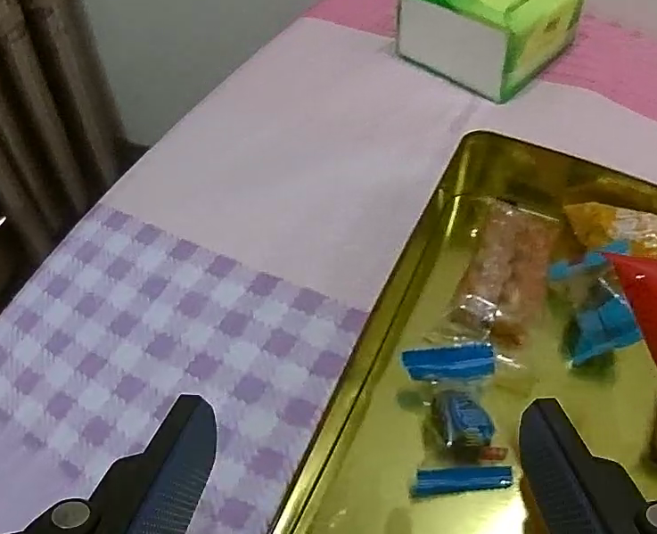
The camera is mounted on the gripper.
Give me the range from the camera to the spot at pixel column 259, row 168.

327 millimetres

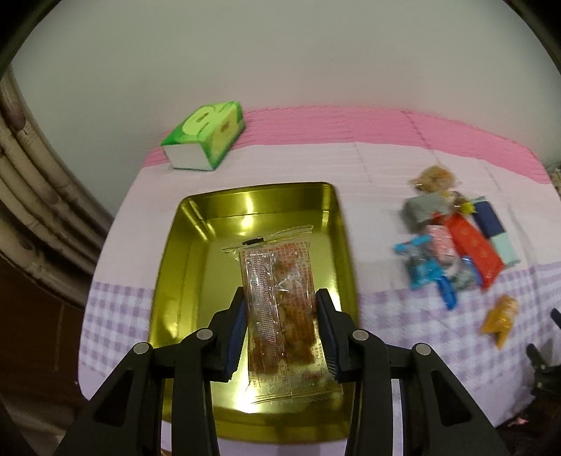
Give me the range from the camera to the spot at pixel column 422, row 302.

184 millimetres

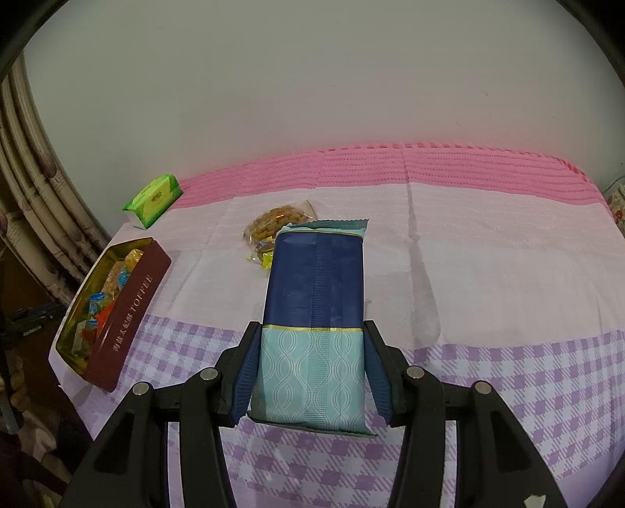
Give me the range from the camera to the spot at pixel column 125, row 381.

204 millimetres

